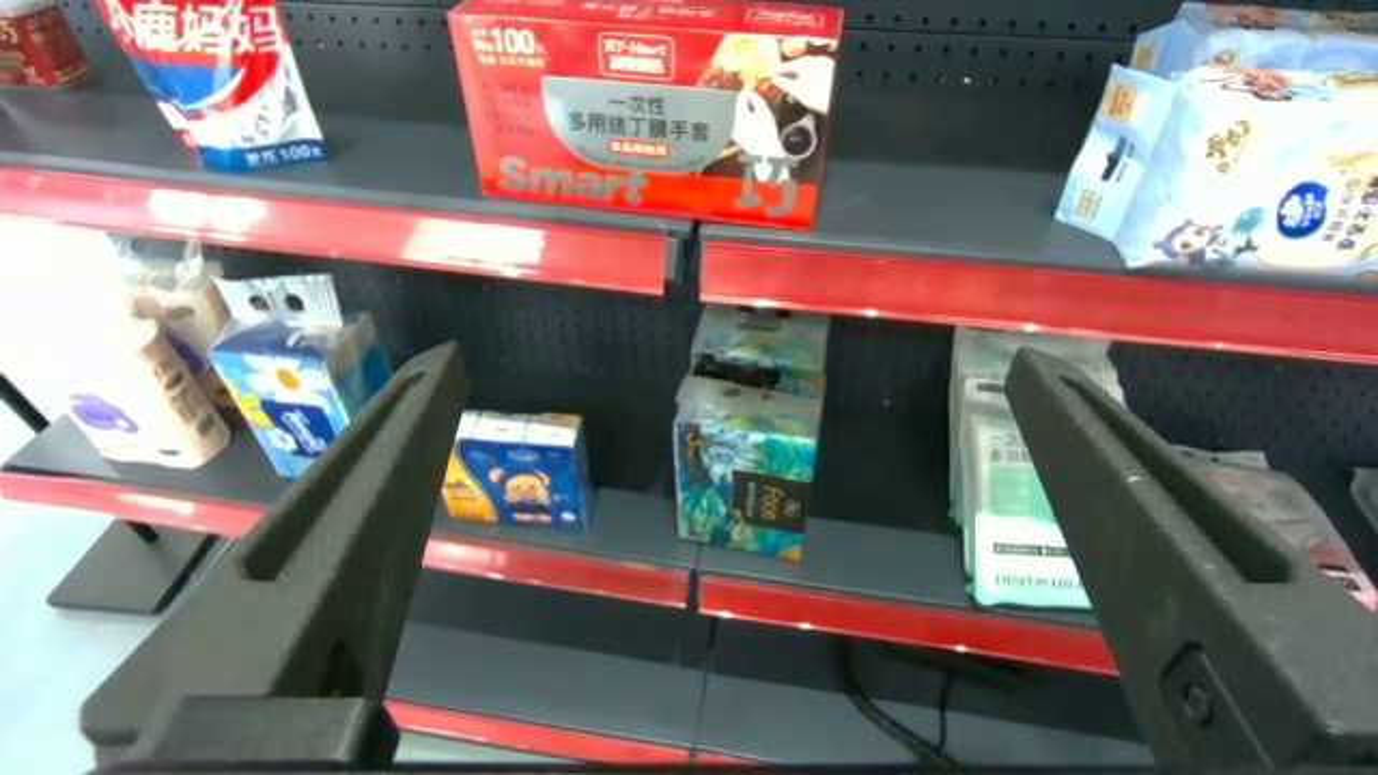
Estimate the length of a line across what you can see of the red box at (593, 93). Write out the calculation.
Actual span ≈ 23.4 cm
Endpoints: (461, 79), (829, 119)
Apparent span = √((829 − 461)² + (119 − 79)²) = 370 px
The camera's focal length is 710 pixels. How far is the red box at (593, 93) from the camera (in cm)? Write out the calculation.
Depth = focal length × actual span ÷ apparent span = 710 × 23.4 ÷ 370 = 44.9 cm
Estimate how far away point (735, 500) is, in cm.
69.4
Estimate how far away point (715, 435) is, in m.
0.64
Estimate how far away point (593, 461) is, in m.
0.84
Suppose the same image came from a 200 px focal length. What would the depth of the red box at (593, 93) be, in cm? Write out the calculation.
Depth = focal length × actual span ÷ apparent span = 200 × 23.4 ÷ 370 = 12.6 cm
